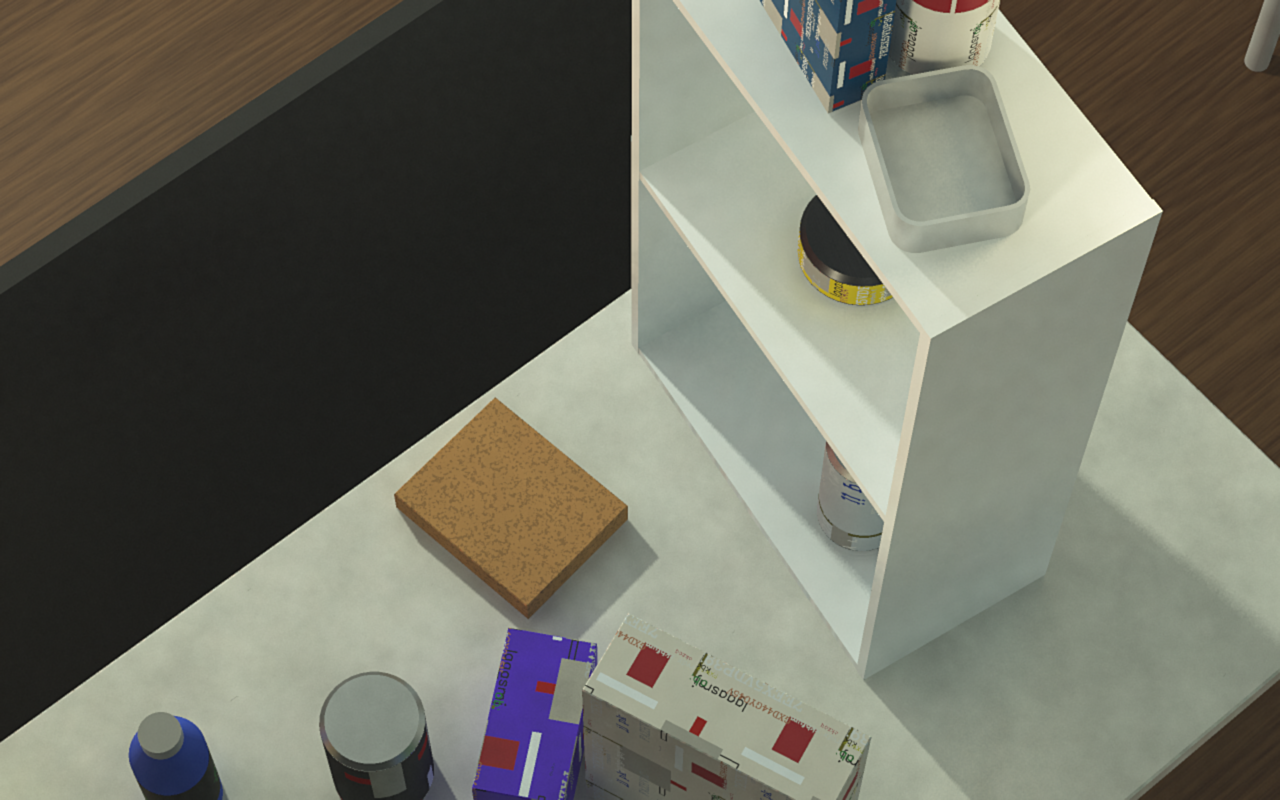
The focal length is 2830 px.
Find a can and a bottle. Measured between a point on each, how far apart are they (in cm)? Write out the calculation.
Can: at (377, 739), depth ≈ 196.5 cm
Bottle: at (173, 760), depth ≈ 195.8 cm
Offset across the image ≈ 14.1 cm
Depth offset = 196.5 − 195.8 = 0.7 cm
Total distance = √(offset across the image² + depth offset²) = √(14.1² + 0.7²) = 14.1 cm
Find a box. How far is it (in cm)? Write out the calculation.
Position in the image: (511, 507)
Edge pixels: (443, 448), (581, 565)
Apparent size = √((581 − 443)² + (565 − 448)²) = 181 px
True size ≈ 14.3 cm
Depth = focal length × true size ÷ apparent size = 2830 × 14.3 ÷ 181 = 223.6 cm
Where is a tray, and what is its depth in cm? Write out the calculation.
Position in the image: (943, 158)
Edge pixels: (918, 74), (969, 243)
Apparent size = √((969 − 918)² + (243 − 74)²) = 177 px
True size ≈ 11.0 cm
Depth = focal length × true size ÷ apparent size = 2830 × 11.0 ÷ 177 = 175.9 cm
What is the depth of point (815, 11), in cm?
164.6
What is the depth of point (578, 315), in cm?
285.4
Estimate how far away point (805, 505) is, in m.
2.159
